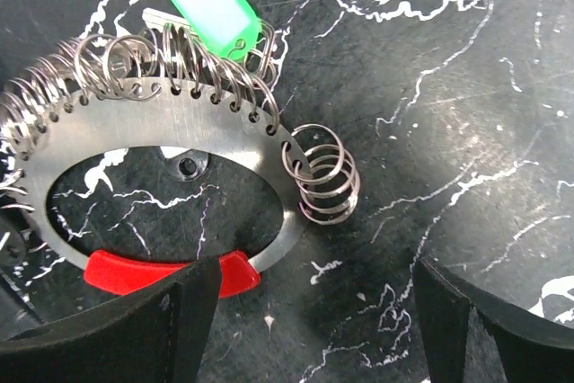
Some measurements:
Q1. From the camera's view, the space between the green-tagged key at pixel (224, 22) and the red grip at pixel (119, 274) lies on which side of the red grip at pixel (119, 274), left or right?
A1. right

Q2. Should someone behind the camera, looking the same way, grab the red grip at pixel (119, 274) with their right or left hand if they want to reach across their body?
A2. right

